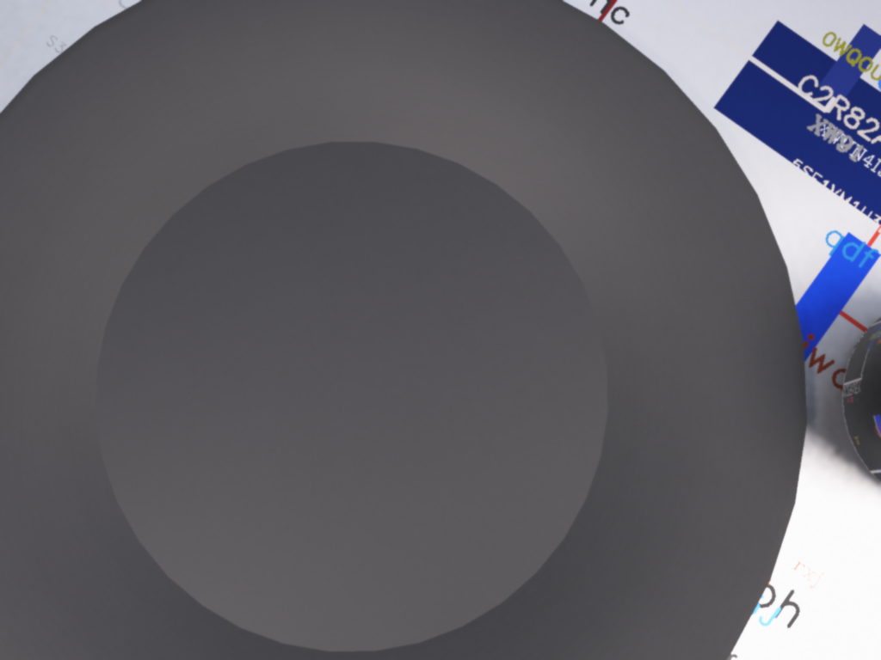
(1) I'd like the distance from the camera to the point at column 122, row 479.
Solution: roughly 445mm
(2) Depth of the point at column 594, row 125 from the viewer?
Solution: roughly 450mm
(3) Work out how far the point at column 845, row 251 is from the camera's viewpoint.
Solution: roughly 458mm
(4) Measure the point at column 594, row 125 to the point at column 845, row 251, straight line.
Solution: roughly 87mm
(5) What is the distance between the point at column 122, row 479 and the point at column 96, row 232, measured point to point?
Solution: roughly 75mm
